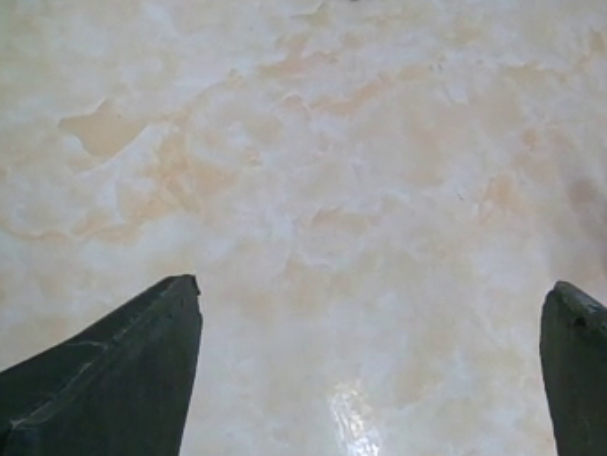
depth from camera for the spot at (331, 134)
(Unit: centimetres) Format: JSON
Answer:
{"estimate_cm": 43.8}
Give the depth of the spot at (433, 305) relative to the camera. (Unit: centimetres) Format: JSON
Answer:
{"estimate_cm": 42.2}
For this image, is the camera closer to the spot at (547, 198) or not, when compared with the spot at (315, 271)? Format: JSON
Answer:
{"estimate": false}
I need to know which of the spot at (93, 168) and the spot at (492, 171) is farther from the camera. Format: JSON
Answer:
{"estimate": "spot at (492, 171)"}
depth from camera for the spot at (485, 2)
(Unit: centimetres) Format: JSON
Answer:
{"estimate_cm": 51.0}
